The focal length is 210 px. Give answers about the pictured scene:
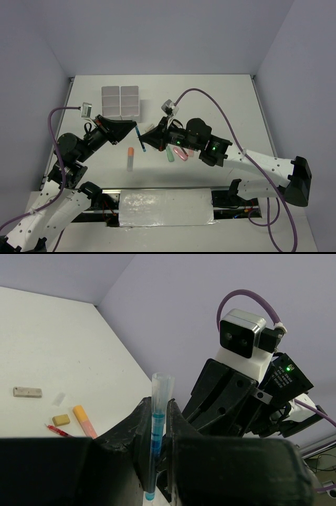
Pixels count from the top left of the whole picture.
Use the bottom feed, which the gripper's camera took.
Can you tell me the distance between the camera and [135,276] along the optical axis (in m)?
0.862

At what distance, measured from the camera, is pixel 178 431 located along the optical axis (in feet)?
0.285

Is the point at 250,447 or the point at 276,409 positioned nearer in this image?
the point at 250,447

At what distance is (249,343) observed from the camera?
0.209m

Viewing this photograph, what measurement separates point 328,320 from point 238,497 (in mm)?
797

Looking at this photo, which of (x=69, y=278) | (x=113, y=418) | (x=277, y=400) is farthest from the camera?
(x=69, y=278)

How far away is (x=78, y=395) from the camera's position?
56.0 cm

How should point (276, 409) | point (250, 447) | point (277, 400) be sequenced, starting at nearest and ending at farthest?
point (250, 447) → point (277, 400) → point (276, 409)

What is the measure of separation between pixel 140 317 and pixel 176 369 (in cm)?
27.4

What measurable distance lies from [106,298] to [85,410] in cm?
60.8

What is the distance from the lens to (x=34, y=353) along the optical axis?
537 millimetres

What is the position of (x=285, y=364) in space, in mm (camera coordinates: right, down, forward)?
(150, -23, 260)

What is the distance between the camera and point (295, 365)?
25.3cm

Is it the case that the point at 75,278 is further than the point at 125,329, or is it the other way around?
the point at 125,329

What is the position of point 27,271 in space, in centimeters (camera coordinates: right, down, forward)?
(-42.2, -33.2, 61.3)

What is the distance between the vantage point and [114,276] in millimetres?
865

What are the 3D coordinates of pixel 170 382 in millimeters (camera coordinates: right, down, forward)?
(1, 0, 138)

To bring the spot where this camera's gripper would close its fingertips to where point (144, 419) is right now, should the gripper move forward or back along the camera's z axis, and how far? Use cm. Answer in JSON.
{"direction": "back", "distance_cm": 4.5}

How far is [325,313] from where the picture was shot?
0.627 meters

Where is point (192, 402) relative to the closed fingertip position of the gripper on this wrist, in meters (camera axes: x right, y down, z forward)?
(0.032, 0.004, 0.064)

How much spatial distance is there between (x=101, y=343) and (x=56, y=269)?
0.907ft

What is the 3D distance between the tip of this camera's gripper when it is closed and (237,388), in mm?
92

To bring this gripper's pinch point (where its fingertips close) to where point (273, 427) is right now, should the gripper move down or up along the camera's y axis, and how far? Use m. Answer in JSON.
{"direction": "down", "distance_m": 0.053}

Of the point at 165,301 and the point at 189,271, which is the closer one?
the point at 189,271

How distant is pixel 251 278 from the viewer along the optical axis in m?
0.694

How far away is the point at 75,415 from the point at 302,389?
1.563 feet

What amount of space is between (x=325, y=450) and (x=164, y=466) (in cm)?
76.0
